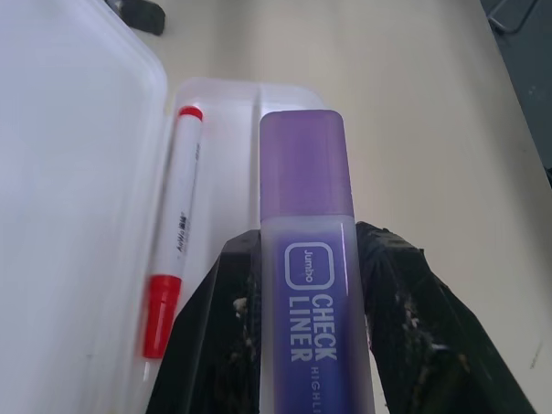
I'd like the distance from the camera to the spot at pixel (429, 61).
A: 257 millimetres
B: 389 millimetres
A: 257 millimetres
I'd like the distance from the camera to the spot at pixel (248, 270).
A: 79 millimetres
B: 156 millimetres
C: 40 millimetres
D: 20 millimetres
A: 79 millimetres
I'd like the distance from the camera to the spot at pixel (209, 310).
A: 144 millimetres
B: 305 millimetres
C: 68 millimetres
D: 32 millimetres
C: 68 millimetres
